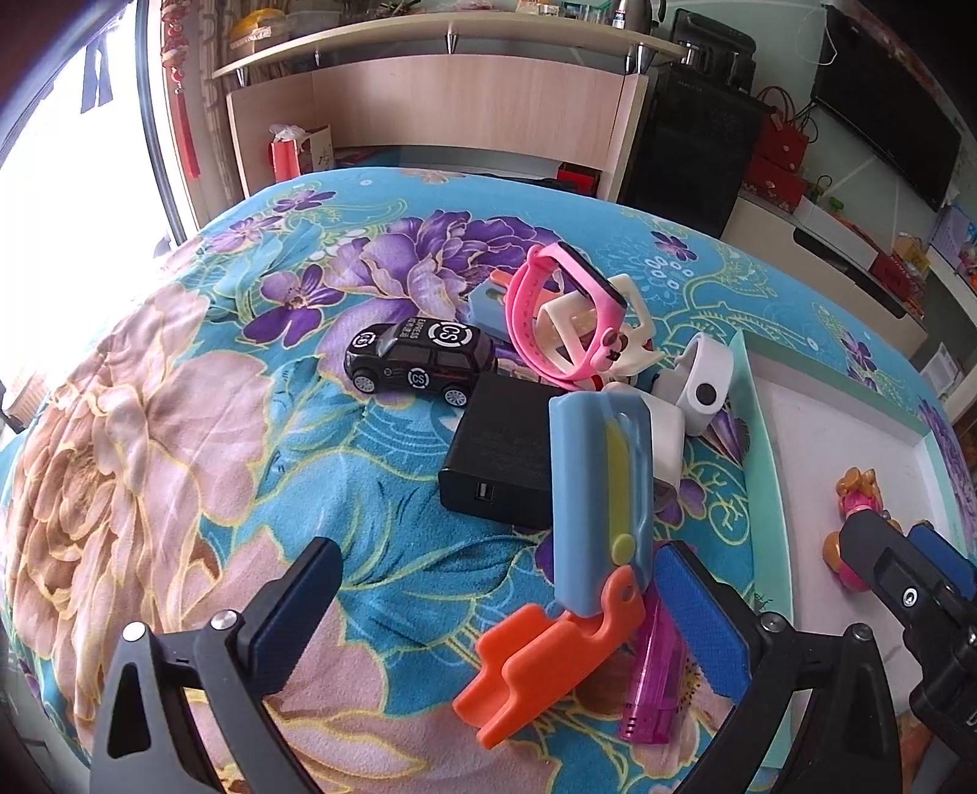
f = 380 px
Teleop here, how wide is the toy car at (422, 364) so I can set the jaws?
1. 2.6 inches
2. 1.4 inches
2.
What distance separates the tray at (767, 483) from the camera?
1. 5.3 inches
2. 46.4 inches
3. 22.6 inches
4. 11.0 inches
1.
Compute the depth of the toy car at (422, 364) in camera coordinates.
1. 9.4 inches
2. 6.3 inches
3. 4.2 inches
2.
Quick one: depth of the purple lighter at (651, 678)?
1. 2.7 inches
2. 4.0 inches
2.
